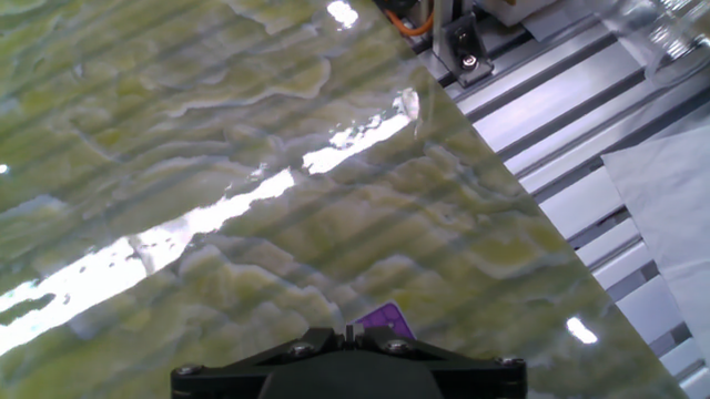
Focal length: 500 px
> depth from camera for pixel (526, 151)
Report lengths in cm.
~37.3 cm
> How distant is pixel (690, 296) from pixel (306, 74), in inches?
~12.6 in
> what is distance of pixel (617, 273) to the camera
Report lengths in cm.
~33.0 cm
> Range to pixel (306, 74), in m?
~0.420 m
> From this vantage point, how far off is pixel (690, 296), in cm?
~32.0 cm
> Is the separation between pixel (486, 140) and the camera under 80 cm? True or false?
true
